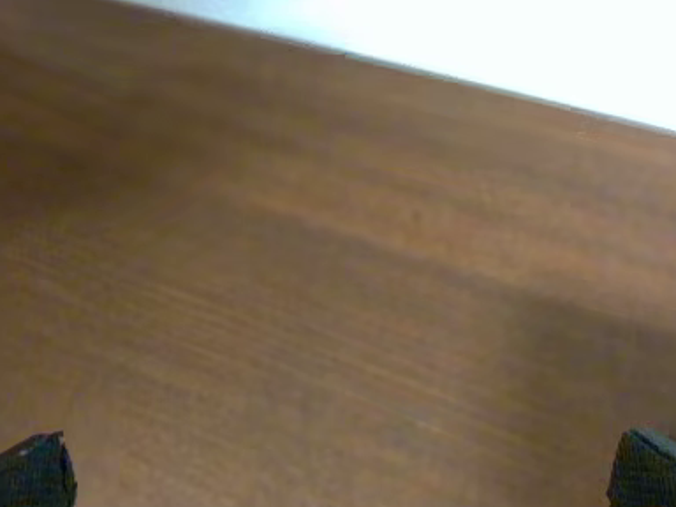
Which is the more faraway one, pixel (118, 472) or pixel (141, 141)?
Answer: pixel (141, 141)
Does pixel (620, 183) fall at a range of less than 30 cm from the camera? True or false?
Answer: False.
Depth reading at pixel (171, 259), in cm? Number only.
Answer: 38.7
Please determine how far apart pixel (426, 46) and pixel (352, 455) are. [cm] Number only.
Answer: 28.9
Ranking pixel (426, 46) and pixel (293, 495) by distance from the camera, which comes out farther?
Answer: pixel (426, 46)
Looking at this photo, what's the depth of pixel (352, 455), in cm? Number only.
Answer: 32.1
